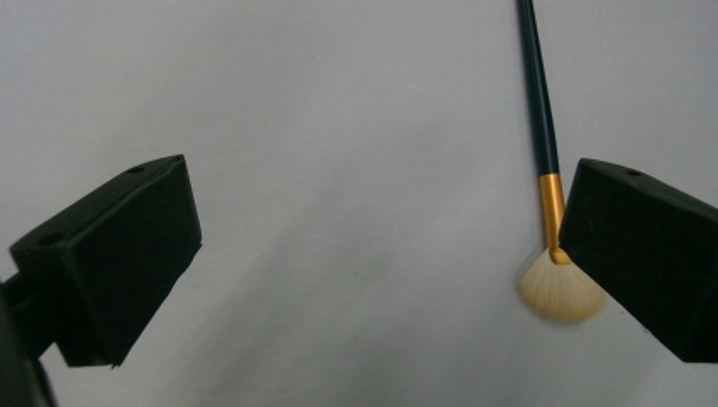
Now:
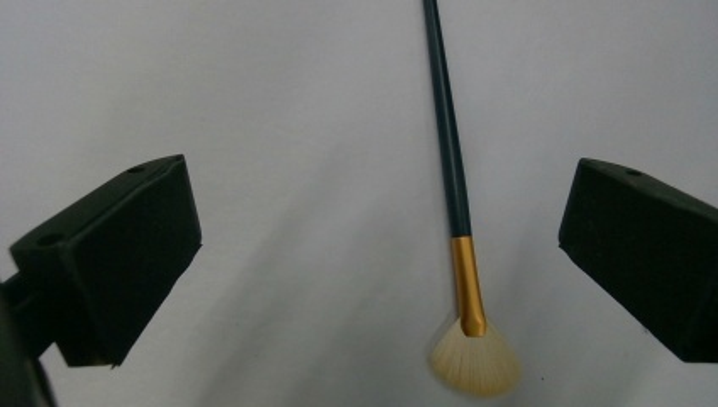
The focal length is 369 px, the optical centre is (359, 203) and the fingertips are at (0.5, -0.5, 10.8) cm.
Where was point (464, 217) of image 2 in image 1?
[552, 156]
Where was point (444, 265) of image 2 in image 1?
[532, 201]
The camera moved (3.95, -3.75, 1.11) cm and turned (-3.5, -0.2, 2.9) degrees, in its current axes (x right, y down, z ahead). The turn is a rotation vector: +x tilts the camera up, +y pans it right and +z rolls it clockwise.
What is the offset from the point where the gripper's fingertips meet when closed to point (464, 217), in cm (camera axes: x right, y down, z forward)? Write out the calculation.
Match in image 1: (552, 156)
Lens distortion: small
With the camera's turn undone = (552, 156) rotated by (3.5, 0.2, -2.9) degrees = (552, 123)
Disparity in y = 123 - 217 = -94 px
Pixels from centre = 123 - 203 = -80 px
Depth = (focal length * move down - pixels from centre * move ahead) / disparity = (369 * (-3.75) - (-80) * 1.11) / (-94) = (-1383.75 - (-88.8)) / (-94) = -1294.95 / (-94) = 13.8 cm
Right of the camera = (x - centre x) * depth / focal length = (464 - 359) * 13.8 / 369 = 3.9 cm
Down from the camera = (y - centre y) * depth / focal length = (217 - 203) * 13.8 / 369 = 0.5 cm
Offset = (right, down, depth) - fingertips = (3.9, 0.5, 13.8) - (0.5, -0.5, 10.8) = (3.4, 1.0, 3.0) cm
Between the fingers? no
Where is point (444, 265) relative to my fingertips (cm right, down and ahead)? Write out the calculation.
Match in image 1: (532, 201)
Lens distortion: small
With the camera's turn undone = (532, 201) rotated by (3.5, 0.2, -2.9) degrees = (533, 170)
Disparity in y = 170 - 265 = -95 px
Pixels from centre = 170 - 203 = -33 px
Depth = (focal length * move down - pixels from centre * move ahead) / disparity = (369 * (-3.75) - (-33) * 1.11) / (-95) = (-1383.75 - (-36.63)) / (-95) = -1347.12 / (-95) = 14.2 cm
Right of the camera = (x - centre x) * depth / focal length = (444 - 359) * 14.2 / 369 = 3.3 cm
Down from the camera = (y - centre y) * depth / focal length = (265 - 203) * 14.2 / 369 = 2.4 cm
Offset = (right, down, depth) - fingertips = (3.3, 2.4, 14.2) - (0.5, -0.5, 10.8) = (2.8, 2.9, 3.4) cm
Between the fingers? no
